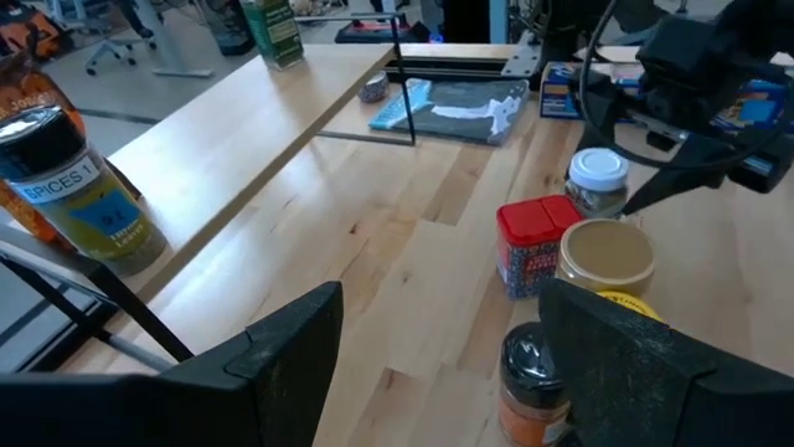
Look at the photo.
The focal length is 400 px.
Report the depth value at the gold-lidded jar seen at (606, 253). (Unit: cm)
Approximately 26.5 centimeters.

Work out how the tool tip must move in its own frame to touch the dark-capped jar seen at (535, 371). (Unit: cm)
6.5 centimeters to the right, then 9.7 centimeters down, then 8.6 centimeters forward.

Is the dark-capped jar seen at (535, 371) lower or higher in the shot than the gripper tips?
Lower.

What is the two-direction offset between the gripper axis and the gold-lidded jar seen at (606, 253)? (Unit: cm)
12.6 centimeters to the right, then 5.2 centimeters down.

